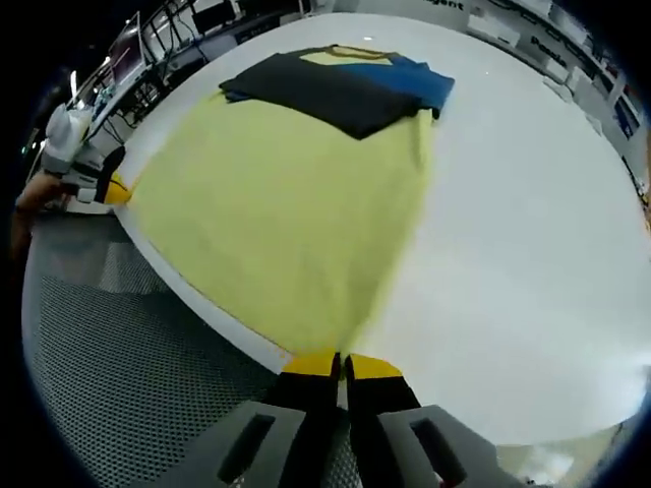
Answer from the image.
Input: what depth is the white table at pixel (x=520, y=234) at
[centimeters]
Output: Its depth is about 13.1 cm.
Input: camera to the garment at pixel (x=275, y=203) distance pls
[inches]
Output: It's 6.1 in away.
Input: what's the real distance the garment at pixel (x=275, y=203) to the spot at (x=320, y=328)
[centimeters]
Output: Somewhere around 9.6 cm.
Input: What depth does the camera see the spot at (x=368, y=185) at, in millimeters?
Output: Roughly 153 mm from the viewpoint.
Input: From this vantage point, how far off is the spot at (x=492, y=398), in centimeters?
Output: Depth: 9.6 cm.
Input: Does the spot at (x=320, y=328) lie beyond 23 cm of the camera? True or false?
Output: False.
